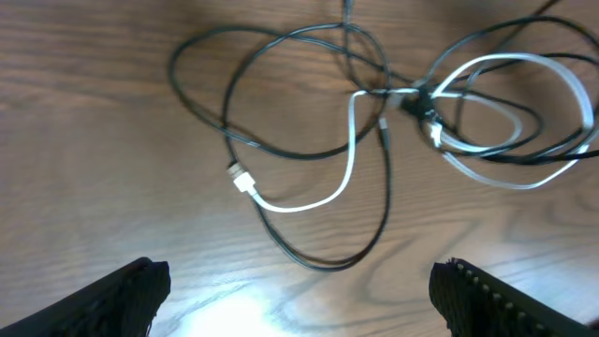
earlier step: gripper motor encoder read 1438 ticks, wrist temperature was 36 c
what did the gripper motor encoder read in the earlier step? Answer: the gripper motor encoder read 1438 ticks.
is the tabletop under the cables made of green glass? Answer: no, it looks like brown wood
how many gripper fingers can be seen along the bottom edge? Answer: there are two gripper fingers in view.
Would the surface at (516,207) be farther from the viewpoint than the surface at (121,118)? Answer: yes
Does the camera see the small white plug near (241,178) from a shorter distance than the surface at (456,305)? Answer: no
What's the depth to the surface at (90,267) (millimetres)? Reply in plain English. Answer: The depth is 248 millimeters.
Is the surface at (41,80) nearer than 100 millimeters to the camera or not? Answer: no
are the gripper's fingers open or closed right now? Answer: the gripper's fingers are open, with a wide gap between them.
